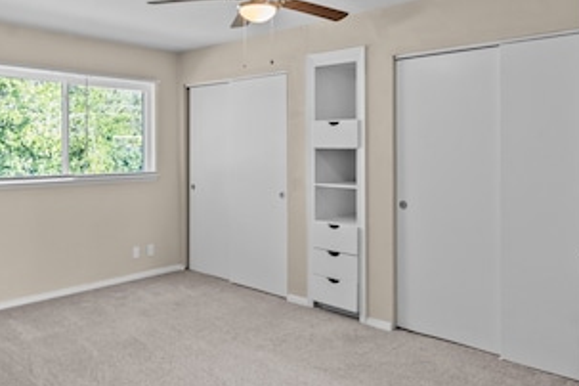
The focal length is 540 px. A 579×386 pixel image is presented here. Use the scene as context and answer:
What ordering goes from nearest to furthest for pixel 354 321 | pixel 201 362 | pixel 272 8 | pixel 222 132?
pixel 272 8, pixel 201 362, pixel 354 321, pixel 222 132

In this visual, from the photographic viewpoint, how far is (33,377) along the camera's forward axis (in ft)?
10.0

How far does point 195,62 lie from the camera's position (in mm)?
5370

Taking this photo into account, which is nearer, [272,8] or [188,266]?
[272,8]

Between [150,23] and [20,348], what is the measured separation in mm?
2558

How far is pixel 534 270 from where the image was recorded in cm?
330

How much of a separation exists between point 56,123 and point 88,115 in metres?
0.33

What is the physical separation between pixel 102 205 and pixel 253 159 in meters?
1.47

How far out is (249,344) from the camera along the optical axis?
362cm

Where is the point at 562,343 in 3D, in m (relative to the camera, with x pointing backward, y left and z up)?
(-3.21, -1.56, -0.85)

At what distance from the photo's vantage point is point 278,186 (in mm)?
4798

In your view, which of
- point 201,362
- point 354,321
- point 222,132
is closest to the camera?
point 201,362

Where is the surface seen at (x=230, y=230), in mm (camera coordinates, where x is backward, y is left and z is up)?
(-5242, 590, -351)

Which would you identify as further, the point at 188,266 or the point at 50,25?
the point at 188,266

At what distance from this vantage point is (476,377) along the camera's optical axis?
3.19m

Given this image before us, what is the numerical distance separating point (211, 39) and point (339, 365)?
10.2ft

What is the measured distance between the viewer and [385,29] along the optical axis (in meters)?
3.87

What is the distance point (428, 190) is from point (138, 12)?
8.08ft

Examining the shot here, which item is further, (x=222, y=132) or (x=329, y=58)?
(x=222, y=132)

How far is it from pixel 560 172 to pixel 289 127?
2191 mm

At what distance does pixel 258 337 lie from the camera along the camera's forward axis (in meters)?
3.77

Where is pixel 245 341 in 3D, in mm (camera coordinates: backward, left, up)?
(-3689, 307, -991)

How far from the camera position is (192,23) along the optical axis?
4216 millimetres
